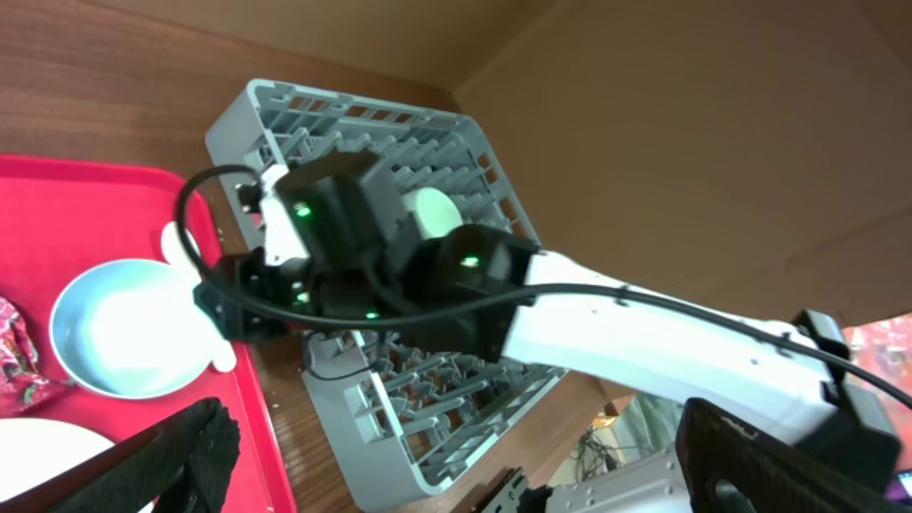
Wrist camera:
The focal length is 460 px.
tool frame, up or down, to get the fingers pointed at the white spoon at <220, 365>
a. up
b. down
b
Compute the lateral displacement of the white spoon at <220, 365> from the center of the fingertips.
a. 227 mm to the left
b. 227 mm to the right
a
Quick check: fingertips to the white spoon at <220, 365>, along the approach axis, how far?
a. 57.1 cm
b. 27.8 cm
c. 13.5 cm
b
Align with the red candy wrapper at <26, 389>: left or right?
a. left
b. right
a
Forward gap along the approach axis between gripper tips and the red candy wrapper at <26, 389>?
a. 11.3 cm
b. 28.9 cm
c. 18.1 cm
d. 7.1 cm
c
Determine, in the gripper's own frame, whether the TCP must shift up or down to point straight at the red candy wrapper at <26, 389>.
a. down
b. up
a
